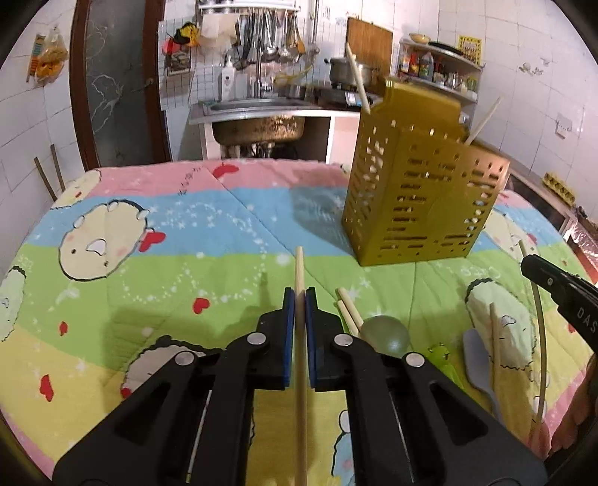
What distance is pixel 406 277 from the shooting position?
20.1cm

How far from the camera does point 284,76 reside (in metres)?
1.182

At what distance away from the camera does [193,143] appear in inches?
50.02

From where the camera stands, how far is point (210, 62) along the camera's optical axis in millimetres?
983

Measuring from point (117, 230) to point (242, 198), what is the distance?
6.46 inches

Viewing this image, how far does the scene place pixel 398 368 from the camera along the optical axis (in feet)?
0.202

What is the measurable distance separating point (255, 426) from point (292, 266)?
133 millimetres

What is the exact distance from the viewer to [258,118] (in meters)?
0.881

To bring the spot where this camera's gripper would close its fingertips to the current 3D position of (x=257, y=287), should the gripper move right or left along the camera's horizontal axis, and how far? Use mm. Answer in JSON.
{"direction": "left", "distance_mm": 33}

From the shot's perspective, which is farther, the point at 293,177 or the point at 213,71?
the point at 213,71

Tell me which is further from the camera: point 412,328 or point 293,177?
point 293,177

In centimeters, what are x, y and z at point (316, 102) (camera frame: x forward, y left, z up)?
(111.3, -9.7, 74.3)

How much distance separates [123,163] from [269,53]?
1146 millimetres

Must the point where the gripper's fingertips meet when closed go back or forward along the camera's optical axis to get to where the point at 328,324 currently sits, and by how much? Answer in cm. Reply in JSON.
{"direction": "back", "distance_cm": 4.6}

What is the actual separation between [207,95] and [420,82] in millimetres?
1633

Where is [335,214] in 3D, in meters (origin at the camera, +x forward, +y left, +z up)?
(0.265, -0.042, 0.027)

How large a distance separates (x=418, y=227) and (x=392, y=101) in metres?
0.123

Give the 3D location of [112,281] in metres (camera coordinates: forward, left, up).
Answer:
(0.162, 0.176, -0.041)

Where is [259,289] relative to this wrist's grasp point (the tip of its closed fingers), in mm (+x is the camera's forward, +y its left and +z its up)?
(49, 32, -6)

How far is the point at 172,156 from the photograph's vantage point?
1.266 metres

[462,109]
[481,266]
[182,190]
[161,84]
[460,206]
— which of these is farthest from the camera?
[462,109]

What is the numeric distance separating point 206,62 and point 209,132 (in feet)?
1.978

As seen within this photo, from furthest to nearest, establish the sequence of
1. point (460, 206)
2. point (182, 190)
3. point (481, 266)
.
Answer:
point (182, 190) > point (481, 266) > point (460, 206)

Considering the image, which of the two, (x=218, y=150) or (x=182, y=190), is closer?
(x=182, y=190)

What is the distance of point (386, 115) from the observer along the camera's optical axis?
0.619 ft

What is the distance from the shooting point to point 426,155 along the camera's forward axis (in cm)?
14.4

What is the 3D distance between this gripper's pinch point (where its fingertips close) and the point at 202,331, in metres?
0.079
